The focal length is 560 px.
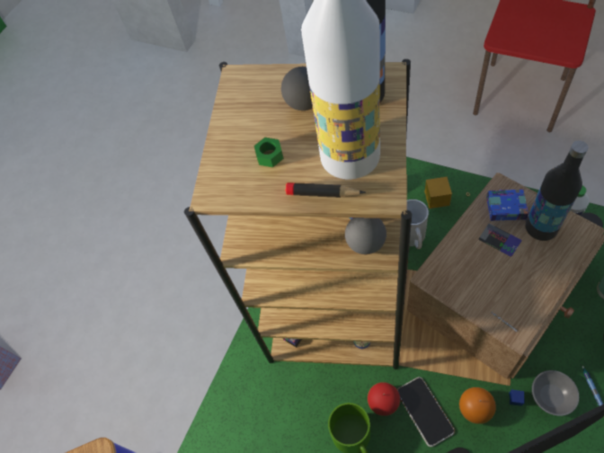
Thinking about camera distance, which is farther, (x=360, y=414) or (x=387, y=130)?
(x=360, y=414)

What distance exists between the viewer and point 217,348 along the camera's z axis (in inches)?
95.54

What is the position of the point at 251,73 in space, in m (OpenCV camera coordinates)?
(-0.085, -0.257, 0.940)

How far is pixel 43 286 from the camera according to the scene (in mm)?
2697

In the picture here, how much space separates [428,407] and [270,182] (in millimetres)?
756

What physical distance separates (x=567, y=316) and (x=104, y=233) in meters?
2.225

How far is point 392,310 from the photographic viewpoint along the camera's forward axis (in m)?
1.056

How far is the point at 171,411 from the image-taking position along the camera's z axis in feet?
7.582

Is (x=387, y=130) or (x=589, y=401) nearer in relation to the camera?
(x=387, y=130)

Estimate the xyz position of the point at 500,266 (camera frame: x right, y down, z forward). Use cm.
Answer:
(45.6, 9.2, 126.8)

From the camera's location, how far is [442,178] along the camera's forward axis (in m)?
1.550

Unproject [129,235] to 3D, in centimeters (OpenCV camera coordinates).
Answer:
(-84.9, 4.2, 278.9)

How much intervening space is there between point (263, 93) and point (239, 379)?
0.768 m

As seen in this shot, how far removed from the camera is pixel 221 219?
2.769 meters

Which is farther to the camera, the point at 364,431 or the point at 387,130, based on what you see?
the point at 364,431

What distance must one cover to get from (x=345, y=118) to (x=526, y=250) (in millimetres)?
775

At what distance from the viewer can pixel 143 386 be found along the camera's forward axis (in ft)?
7.806

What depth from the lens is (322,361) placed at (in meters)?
1.374

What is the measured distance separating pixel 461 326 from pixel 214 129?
736 mm

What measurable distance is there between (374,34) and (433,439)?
3.175 ft

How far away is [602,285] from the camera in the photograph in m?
1.353
